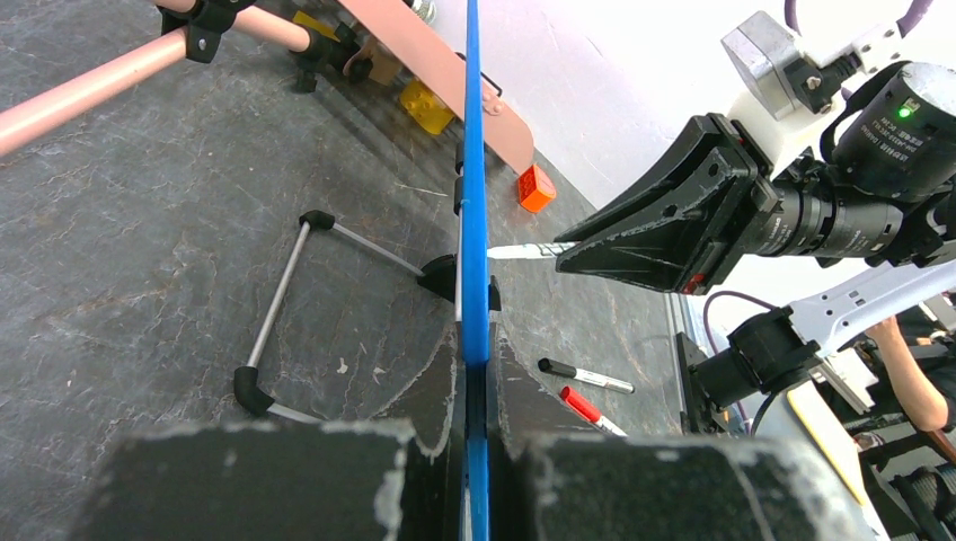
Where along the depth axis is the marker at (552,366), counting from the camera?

43.1 cm

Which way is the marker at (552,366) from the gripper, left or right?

right

